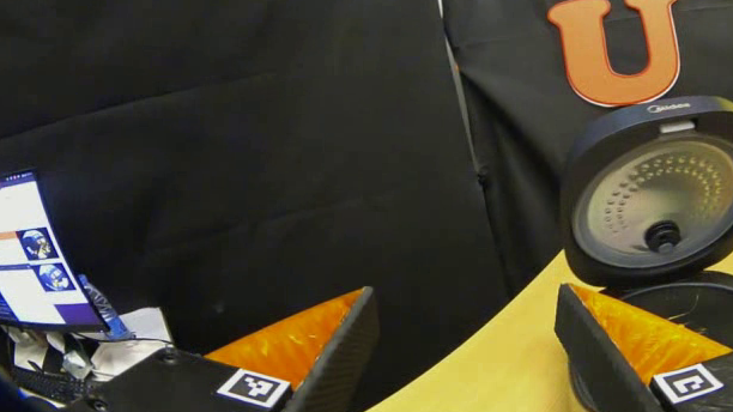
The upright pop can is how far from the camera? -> I can't find the upright pop can in this picture.
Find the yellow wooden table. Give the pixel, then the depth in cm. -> (478, 411), 40.1cm
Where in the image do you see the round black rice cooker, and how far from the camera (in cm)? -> (670, 219), 29.7cm
